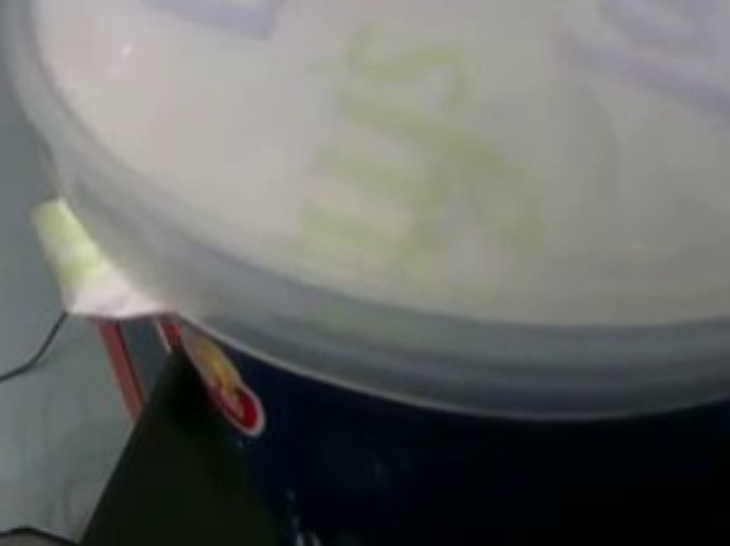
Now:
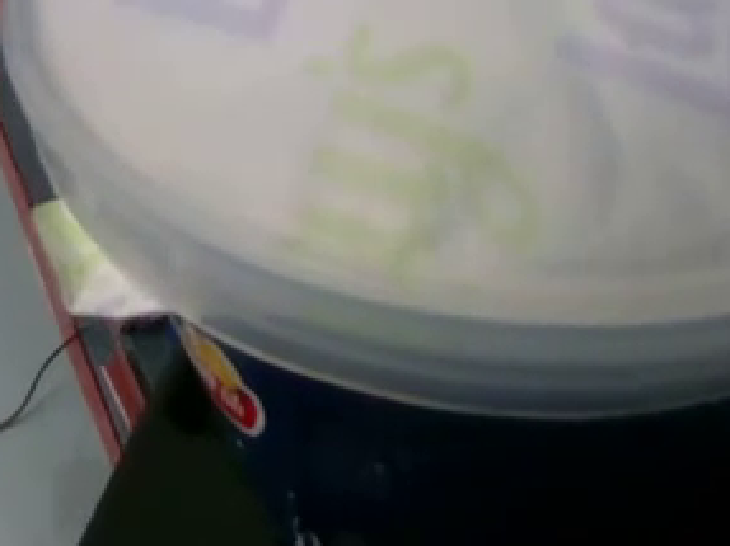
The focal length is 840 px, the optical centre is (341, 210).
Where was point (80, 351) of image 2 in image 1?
hidden
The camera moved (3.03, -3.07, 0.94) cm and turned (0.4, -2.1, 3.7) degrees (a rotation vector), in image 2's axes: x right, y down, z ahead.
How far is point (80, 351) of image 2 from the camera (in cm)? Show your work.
Same point in image 1: hidden, so can't triangulate
Depth ≈ 118.1 cm
